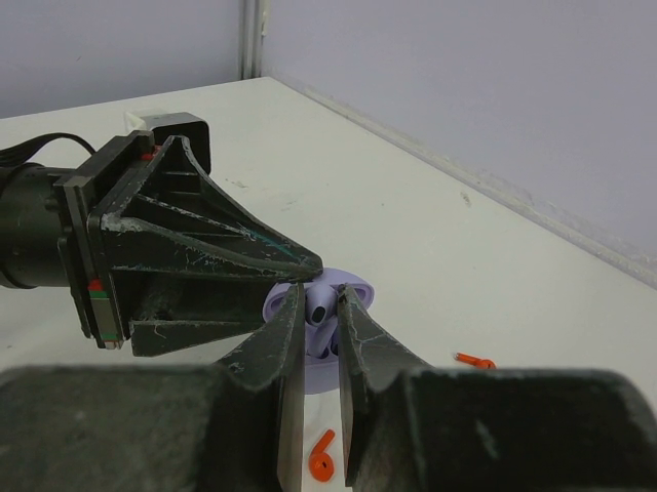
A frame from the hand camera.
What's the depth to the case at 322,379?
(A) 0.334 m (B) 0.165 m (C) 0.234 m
B
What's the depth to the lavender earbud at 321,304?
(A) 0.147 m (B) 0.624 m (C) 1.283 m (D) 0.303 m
A
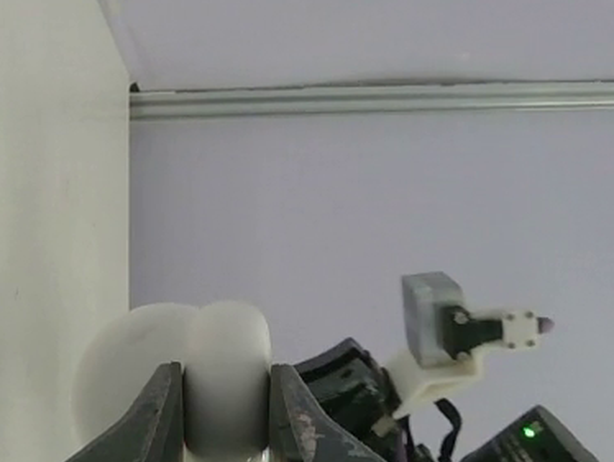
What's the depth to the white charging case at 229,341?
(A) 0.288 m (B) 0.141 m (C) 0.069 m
B
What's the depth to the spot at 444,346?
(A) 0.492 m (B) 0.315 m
B
